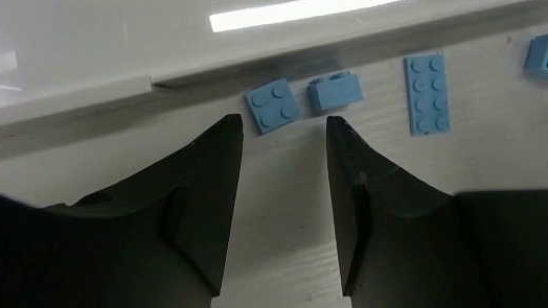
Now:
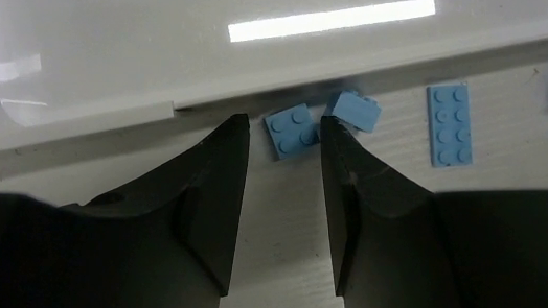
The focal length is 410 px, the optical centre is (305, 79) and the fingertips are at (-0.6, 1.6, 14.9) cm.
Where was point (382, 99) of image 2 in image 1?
[360, 71]
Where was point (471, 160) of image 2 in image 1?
[448, 127]
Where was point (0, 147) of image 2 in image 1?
out of view
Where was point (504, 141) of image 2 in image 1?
[480, 108]
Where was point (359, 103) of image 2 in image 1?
[340, 79]
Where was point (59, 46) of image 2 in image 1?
[32, 30]
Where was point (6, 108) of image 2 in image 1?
out of view
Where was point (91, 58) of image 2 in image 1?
[66, 40]
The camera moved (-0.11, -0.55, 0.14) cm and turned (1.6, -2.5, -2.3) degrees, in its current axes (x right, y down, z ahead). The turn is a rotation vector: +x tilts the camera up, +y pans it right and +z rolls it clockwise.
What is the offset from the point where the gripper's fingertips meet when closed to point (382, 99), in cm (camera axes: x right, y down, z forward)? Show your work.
Same point in image 1: (360, 71)
Lens distortion: small
With the camera's turn undone = (360, 71) rotated by (-1.6, 2.5, 2.3) degrees = (378, 85)
Shift in y = 85 − 99 = -14 px
Pixels from centre = 85 − 79 = 6 px
Depth = (focal length × move down − pixels from centre × move ahead) / shift = (410 × (-0.55) − 6 × 0.14) / (-14) = (-225.5 − 0.84) / (-14) = -226.34 / (-14) = 16.2 cm
Right of the camera = (x − centre x) × depth / focal length = (382 − 305) × 16.2 / 410 = 3.0 cm
Down from the camera = (y − centre y) × depth / focal length = (99 − 79) × 16.2 / 410 = 0.8 cm
From the fingertips = (right, down, depth) − fingertips = (3.0, 0.8, 16.2) − (-0.6, 1.6, 14.9) = (3.6, -0.8, 1.3) cm
Would closing now pinch that exact spot? maybe
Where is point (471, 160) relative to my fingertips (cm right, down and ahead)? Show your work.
Same point in image 1: (448, 127)
Lens distortion: small
With the camera's turn undone = (448, 127) rotated by (-1.6, 2.5, 2.3) degrees = (467, 146)
Shift in y = 146 − 160 = -14 px
Pixels from centre = 146 − 79 = 67 px
Depth = (focal length × move down − pixels from centre × move ahead) / shift = (410 × (-0.55) − 67 × 0.14) / (-14) = (-225.5 − 9.38) / (-14) = -234.88 / (-14) = 16.8 cm
Right of the camera = (x − centre x) × depth / focal length = (471 − 305) × 16.8 / 410 = 6.8 cm
Down from the camera = (y − centre y) × depth / focal length = (160 − 79) × 16.8 / 410 = 3.3 cm
From the fingertips = (right, down, depth) − fingertips = (6.8, 3.3, 16.8) − (-0.6, 1.6, 14.9) = (7.4, 1.7, 1.9) cm
Would closing now pinch that exact spot? no
